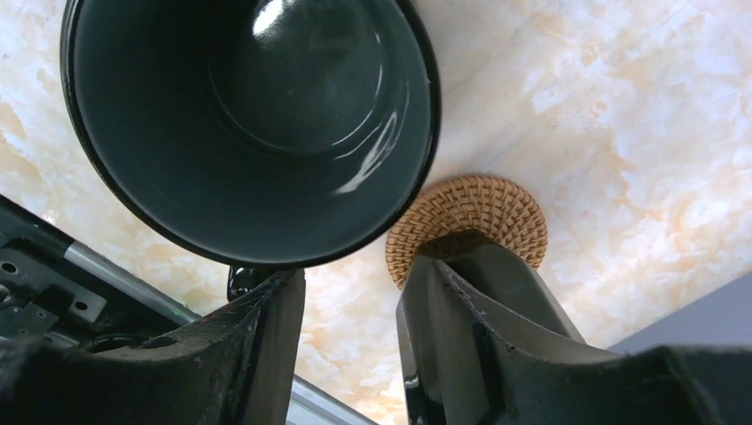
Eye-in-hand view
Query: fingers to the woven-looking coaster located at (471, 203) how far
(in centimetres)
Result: 9.1
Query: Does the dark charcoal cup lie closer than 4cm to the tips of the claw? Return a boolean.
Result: False
